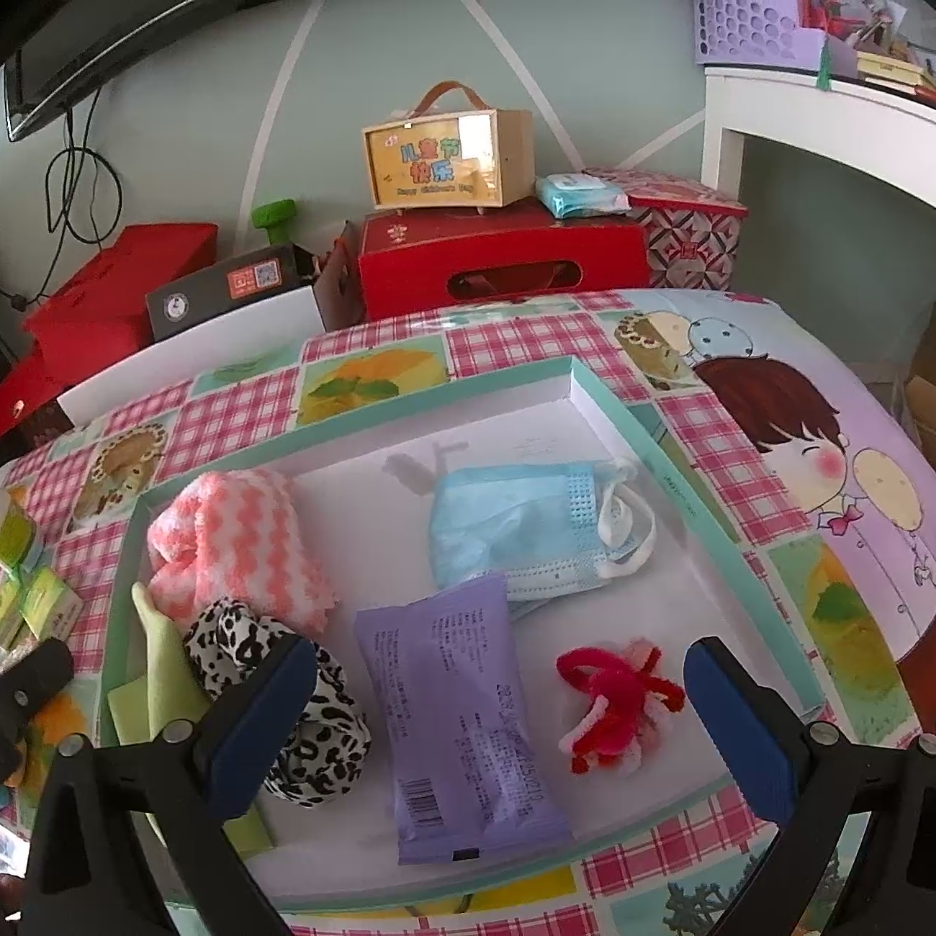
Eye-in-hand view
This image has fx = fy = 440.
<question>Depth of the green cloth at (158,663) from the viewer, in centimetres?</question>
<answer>I'd say 12.5 centimetres.</answer>
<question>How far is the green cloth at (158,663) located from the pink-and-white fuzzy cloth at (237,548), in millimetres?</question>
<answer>About 59 millimetres, straight-line.</answer>
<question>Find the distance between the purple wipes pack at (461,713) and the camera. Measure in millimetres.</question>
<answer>That's 142 millimetres.</answer>
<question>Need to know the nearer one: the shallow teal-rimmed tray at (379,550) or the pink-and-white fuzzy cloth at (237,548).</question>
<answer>The pink-and-white fuzzy cloth, by the look of it.</answer>
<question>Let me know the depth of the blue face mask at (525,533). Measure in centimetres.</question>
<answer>Around 18.0 centimetres.</answer>
